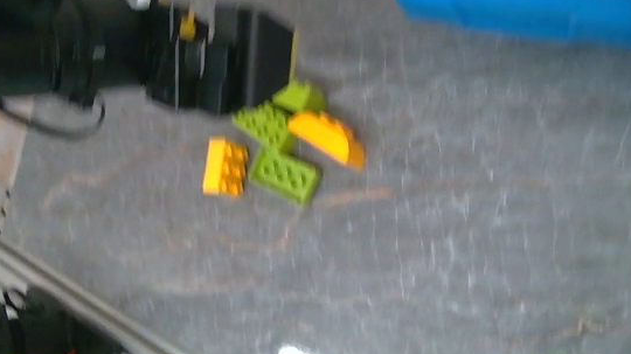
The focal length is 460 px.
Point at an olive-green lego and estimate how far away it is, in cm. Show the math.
Position in the image: (299, 97)
Edges: (299, 82), (299, 111)
Apparent span = 111 − 82 = 29 px
Physical span ≈ 2.5 cm
Depth = focal length × physical span ÷ apparent span = 460 × 2.5 ÷ 29 = 39.7 cm
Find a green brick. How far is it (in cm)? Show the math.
Position in the image: (293, 179)
Edges: (276, 193), (293, 158)
Apparent span = √((293 − 276)² + (193 − 158)²) = 39 px
Physical span ≈ 3.4 cm
Depth = focal length × physical span ÷ apparent span = 460 × 3.4 ÷ 39 = 40.1 cm
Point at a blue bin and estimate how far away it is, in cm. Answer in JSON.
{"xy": [605, 0], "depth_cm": 24.3}
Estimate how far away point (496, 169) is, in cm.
31.6
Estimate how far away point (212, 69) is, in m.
0.264
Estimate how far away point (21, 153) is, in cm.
66.7
